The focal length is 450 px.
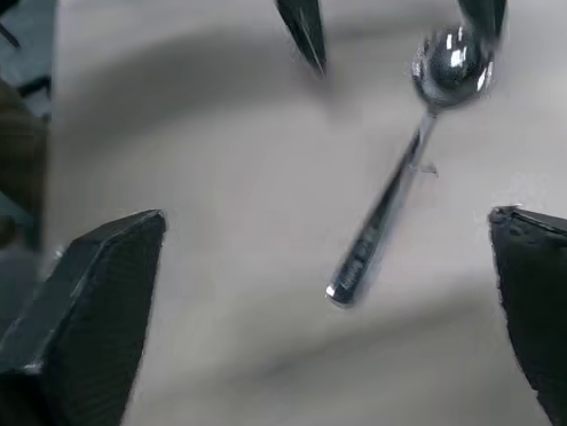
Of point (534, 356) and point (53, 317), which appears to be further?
point (534, 356)

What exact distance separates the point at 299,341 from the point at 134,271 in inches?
3.59

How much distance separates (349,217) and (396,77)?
3.84 inches

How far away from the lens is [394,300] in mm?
169

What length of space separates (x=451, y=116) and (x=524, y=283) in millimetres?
161

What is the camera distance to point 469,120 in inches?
8.90

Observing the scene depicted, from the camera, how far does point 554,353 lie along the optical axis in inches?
2.97

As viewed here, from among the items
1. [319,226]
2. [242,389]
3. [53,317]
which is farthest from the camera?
[319,226]

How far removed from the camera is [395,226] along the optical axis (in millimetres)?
192

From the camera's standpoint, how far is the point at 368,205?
0.20 m

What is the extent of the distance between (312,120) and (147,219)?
0.510 feet

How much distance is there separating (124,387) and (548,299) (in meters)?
0.07

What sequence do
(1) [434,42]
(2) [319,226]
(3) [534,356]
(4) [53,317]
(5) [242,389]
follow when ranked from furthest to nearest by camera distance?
1. (1) [434,42]
2. (2) [319,226]
3. (5) [242,389]
4. (3) [534,356]
5. (4) [53,317]

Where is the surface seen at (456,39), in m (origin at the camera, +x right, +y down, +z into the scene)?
(0.093, -0.093, 0.236)

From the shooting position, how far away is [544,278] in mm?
78

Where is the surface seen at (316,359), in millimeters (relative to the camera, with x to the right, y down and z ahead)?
(11, 49, 154)

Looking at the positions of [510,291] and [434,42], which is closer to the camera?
[510,291]

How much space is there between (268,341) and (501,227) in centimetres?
9.2

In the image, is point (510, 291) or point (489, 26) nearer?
point (510, 291)

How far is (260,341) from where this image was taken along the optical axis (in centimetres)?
15.9

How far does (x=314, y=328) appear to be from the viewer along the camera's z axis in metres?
0.16

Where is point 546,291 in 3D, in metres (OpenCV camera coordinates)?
(0.045, 0.013, 0.078)

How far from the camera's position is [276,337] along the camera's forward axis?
161 mm
